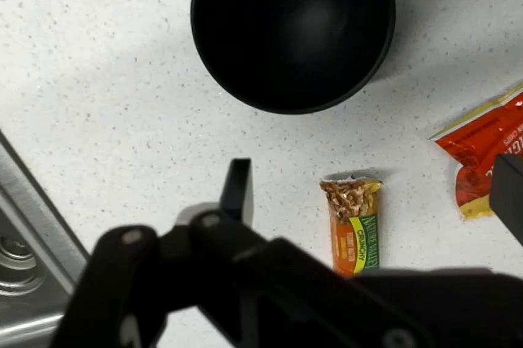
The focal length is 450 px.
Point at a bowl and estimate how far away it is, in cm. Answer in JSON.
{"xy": [293, 11], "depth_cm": 31.9}
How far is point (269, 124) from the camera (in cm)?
36.5
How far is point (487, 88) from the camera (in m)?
0.355
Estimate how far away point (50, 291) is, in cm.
61.5
